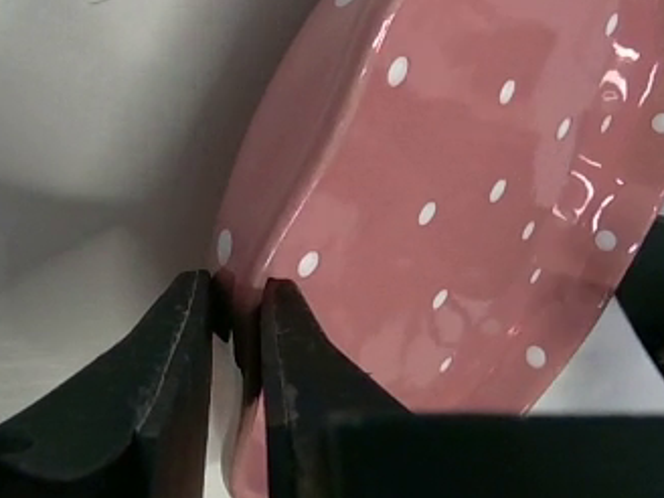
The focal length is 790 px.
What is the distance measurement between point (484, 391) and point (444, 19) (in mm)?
141

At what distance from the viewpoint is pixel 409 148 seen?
0.596 ft

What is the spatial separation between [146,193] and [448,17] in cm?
7.4

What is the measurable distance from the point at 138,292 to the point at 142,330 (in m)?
0.064

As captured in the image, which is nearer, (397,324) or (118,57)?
(118,57)

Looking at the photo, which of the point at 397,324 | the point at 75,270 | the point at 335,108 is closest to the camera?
the point at 335,108

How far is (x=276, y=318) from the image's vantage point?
0.383 ft

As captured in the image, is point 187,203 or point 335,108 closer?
point 335,108

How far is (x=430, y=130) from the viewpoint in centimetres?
18.4

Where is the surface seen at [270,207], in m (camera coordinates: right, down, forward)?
(-0.010, -0.007, 0.131)

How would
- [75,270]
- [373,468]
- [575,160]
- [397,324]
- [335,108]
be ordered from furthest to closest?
[575,160]
[397,324]
[75,270]
[335,108]
[373,468]

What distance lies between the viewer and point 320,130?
0.415ft

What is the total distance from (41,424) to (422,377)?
0.567 ft

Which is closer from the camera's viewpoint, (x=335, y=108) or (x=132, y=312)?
(x=335, y=108)

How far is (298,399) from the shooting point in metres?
0.087

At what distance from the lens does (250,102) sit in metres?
0.167

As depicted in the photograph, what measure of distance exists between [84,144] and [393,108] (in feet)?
0.217

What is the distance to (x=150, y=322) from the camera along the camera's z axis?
0.114 metres

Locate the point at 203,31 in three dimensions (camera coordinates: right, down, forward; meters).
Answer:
(-0.025, -0.042, 0.148)

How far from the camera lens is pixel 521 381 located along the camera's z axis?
27.3 cm

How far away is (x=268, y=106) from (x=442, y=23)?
0.051 metres

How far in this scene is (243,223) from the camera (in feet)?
0.445

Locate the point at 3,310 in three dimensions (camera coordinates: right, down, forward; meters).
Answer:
(-0.063, 0.012, 0.148)
